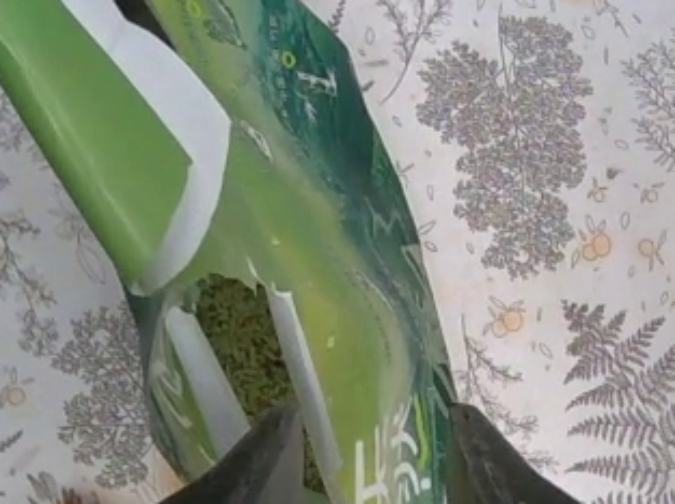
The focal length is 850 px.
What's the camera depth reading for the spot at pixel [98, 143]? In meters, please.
0.102 metres.
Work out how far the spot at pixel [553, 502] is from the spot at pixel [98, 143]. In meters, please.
0.067 metres.
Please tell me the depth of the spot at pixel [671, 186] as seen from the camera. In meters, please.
0.425 metres.
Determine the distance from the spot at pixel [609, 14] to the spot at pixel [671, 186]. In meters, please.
0.094 metres.
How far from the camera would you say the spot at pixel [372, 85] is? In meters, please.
0.416 metres.
